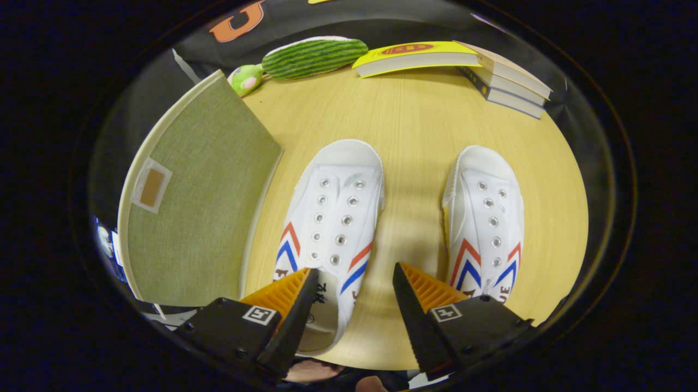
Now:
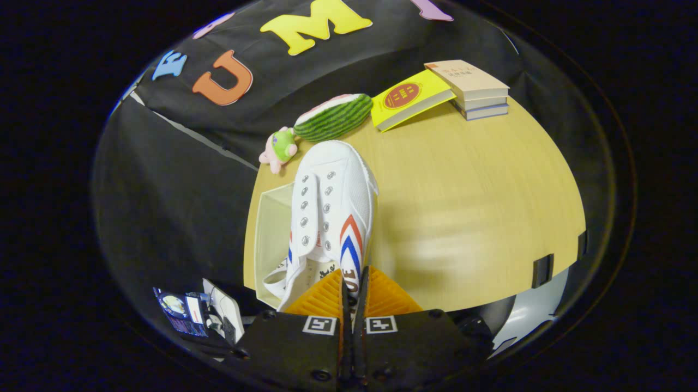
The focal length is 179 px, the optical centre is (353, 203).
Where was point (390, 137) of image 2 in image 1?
[368, 85]
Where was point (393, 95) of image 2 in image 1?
[397, 48]
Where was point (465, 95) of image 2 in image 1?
[496, 68]
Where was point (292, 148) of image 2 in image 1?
[250, 81]
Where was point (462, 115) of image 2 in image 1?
[482, 93]
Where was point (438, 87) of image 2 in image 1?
[459, 49]
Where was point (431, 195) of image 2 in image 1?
[388, 169]
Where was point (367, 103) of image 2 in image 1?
[358, 48]
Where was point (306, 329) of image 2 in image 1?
on the gripper
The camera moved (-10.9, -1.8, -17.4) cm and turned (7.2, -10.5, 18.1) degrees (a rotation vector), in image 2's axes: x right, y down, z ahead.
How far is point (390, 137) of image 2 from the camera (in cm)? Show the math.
In image 1: (368, 85)
Lens distortion: too large to triangulate
Estimated depth ≈ 49.6 cm
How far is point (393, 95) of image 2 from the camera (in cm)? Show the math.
In image 1: (397, 48)
Lens distortion: too large to triangulate
Estimated depth ≈ 47.0 cm
